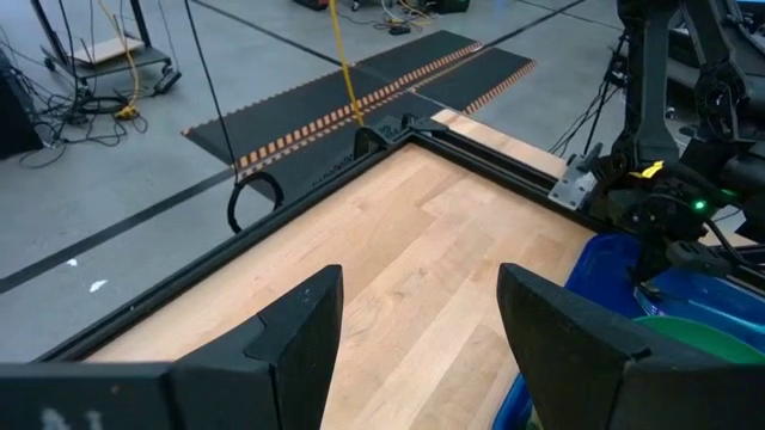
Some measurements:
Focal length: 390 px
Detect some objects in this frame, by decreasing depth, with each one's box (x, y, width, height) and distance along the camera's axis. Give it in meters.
1. black floor mat: [416, 48, 120, 65], 2.996 m
2. black wheeled stand: [31, 0, 142, 92], 2.428 m
3. blue plastic bin: [492, 234, 273, 196], 0.556 m
4. green bowl: [635, 315, 130, 49], 0.453 m

